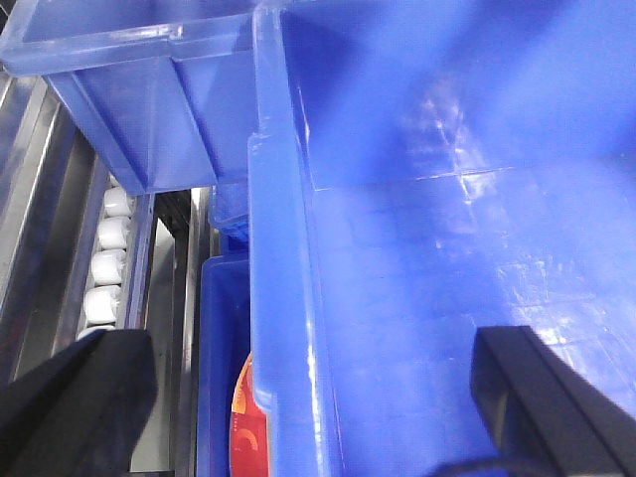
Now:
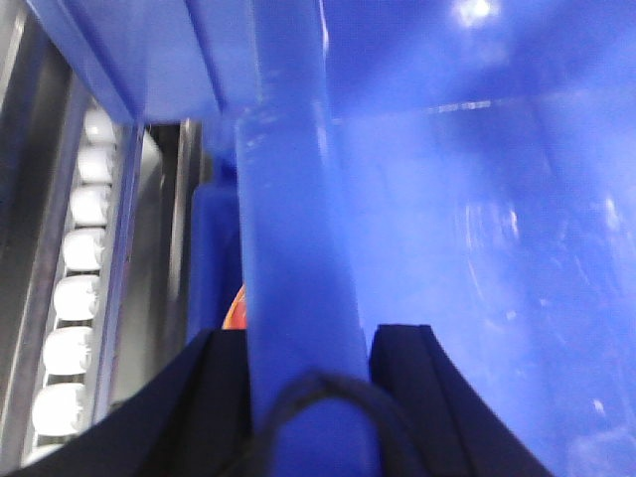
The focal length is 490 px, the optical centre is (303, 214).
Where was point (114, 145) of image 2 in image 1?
[129, 216]
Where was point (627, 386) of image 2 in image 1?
hidden
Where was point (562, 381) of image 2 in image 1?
hidden
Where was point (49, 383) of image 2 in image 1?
hidden
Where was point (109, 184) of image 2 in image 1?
[124, 248]
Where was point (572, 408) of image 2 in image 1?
hidden
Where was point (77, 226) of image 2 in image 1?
[96, 285]
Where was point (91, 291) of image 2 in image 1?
hidden
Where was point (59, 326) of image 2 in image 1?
hidden
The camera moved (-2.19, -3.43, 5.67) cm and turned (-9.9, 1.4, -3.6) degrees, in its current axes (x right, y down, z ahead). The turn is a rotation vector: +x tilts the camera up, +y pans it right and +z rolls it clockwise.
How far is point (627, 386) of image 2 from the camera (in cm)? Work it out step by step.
Same point in image 1: hidden, so can't triangulate
Depth by eye ≈ 23.1 cm
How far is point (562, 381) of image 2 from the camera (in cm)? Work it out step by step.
Same point in image 1: hidden, so can't triangulate
Depth by eye ≈ 25.0 cm
